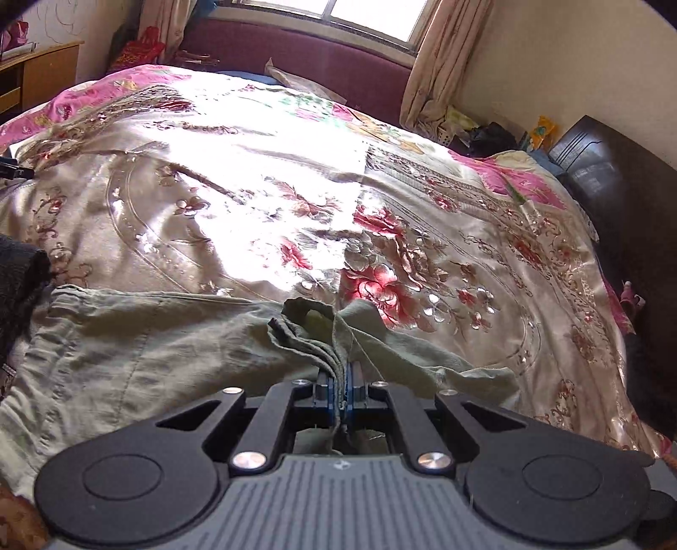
Q: Work out whether the spot at pixel x=464, y=158 or the spot at pixel x=539, y=292 is the more distant one.
A: spot at pixel x=464, y=158
Q: Where in the image do you see a floral satin bedspread, and how far from the camera (in mm)?
A: x=296, y=191, 481 millimetres
